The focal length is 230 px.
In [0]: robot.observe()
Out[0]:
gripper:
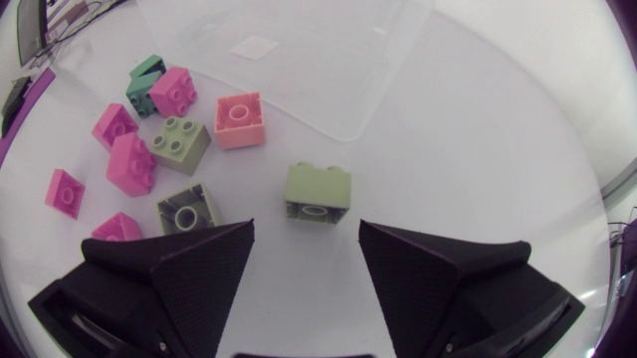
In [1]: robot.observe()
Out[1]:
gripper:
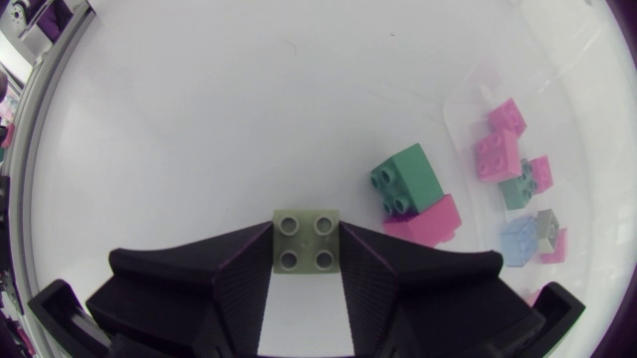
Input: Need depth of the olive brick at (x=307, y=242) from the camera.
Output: approximately 10 cm
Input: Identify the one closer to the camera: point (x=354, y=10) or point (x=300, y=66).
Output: point (x=300, y=66)
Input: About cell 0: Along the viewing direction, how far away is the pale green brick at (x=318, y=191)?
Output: approximately 11 cm
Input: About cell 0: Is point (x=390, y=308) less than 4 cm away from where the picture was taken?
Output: nope
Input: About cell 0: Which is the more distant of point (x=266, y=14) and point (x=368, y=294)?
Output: point (x=266, y=14)
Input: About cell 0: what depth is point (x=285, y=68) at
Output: approximately 20 cm
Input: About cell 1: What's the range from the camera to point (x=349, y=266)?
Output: approximately 8 cm
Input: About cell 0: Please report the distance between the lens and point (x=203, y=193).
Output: approximately 11 cm
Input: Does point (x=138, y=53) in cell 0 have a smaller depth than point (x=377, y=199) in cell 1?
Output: nope
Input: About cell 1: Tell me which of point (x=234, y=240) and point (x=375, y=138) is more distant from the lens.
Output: point (x=375, y=138)
